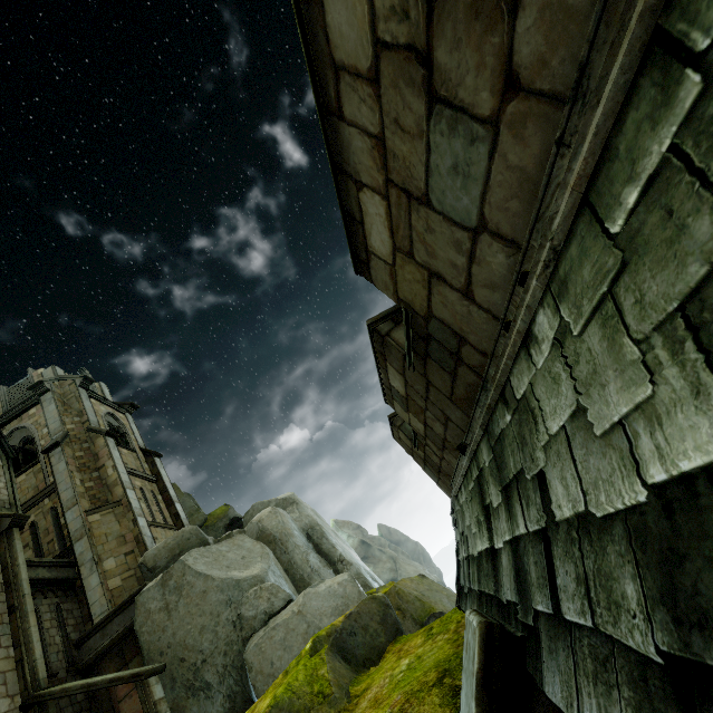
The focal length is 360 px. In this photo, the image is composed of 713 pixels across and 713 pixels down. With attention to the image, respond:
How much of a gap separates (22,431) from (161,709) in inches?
681

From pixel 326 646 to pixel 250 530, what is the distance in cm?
1355

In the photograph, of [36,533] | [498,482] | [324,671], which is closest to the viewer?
[498,482]

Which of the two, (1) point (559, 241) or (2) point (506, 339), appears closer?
(1) point (559, 241)

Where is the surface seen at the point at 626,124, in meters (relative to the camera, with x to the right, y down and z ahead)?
(0.73, -0.63, 0.97)

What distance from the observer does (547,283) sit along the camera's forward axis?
5.17 feet

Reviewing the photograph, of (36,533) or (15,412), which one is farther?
(15,412)

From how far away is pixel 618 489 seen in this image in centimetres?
121

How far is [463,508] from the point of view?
5287mm

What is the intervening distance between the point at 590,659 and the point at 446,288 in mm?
2176

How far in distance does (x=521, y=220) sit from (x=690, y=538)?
4.71 feet

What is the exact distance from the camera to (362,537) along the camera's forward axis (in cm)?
6877

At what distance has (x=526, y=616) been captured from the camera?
2321 mm

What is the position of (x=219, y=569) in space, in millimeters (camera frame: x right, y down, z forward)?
(-5380, 8364, 14048)

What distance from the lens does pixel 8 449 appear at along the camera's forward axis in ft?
52.8

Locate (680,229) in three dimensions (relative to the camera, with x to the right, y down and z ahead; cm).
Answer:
(78, -31, 86)

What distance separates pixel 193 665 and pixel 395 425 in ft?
37.9

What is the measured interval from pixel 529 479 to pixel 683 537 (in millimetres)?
1309

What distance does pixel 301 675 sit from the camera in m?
6.58

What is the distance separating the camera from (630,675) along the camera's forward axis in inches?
45.8

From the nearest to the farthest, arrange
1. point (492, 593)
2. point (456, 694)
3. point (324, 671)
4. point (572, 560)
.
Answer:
1. point (572, 560)
2. point (492, 593)
3. point (456, 694)
4. point (324, 671)

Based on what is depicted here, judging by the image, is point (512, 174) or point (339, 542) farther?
point (339, 542)

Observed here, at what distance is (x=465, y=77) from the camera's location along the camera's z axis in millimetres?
1544
